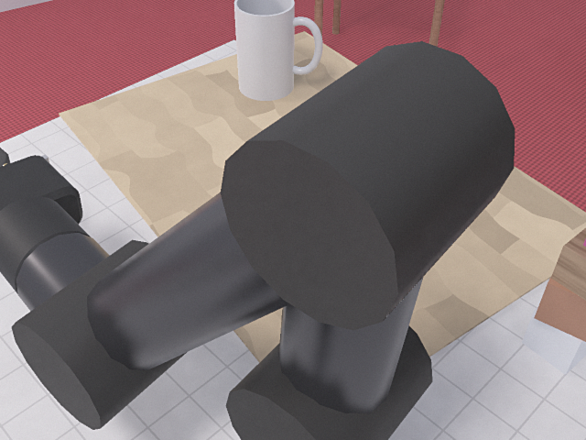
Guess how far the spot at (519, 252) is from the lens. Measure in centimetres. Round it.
Approximately 66 centimetres.
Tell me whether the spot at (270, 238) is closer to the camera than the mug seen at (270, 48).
Yes.
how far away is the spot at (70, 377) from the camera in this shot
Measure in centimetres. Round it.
Approximately 37 centimetres.
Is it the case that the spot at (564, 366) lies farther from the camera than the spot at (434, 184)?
Yes.
